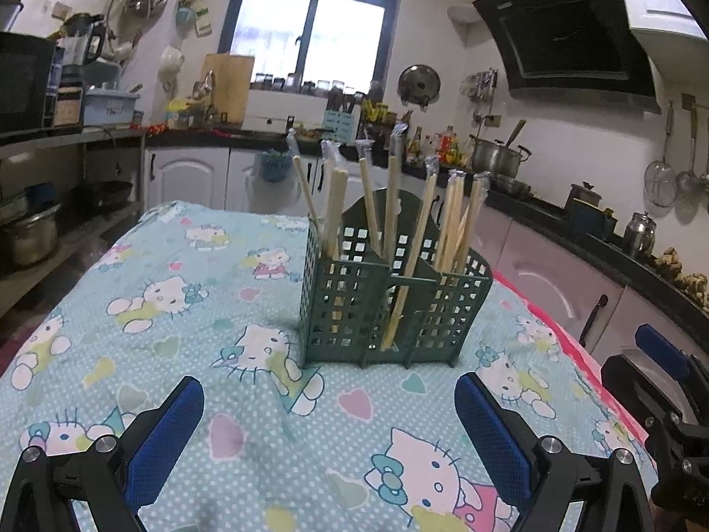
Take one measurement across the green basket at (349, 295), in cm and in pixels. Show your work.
Physical size ≈ 17.6 cm
Edge pixels: (392, 362), (402, 190)
Apparent size = √((402 − 392)² + (362 − 190)²) = 172 px
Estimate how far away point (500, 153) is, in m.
1.028
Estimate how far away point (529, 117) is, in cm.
112.2
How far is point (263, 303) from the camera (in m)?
0.367
